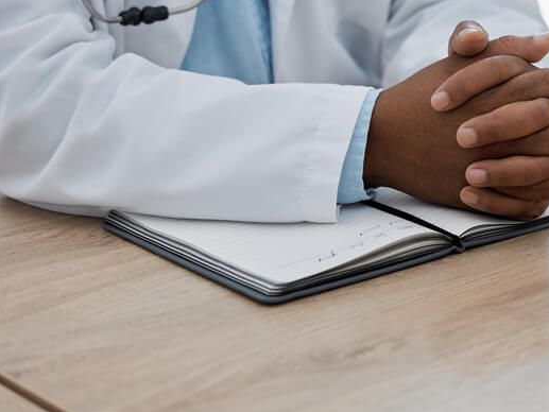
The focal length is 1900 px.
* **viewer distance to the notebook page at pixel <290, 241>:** 117.7 centimeters
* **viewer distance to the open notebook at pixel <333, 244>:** 116.4 centimeters
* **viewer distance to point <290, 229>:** 119.9 centimeters
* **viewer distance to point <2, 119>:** 123.3 centimeters
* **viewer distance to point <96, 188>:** 121.4 centimeters
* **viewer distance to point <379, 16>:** 147.2 centimeters
